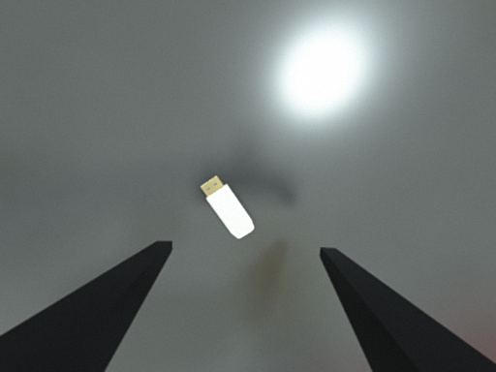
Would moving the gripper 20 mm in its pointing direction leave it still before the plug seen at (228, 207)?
yes
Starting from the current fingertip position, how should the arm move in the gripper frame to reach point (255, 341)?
For the tool tip to get to point (255, 341), move it 7 mm right, 116 mm down and 42 mm forward.
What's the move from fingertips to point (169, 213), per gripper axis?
Relative to the jaws and in their own frame, point (169, 213) is 60 mm left, 2 mm up and 46 mm forward.
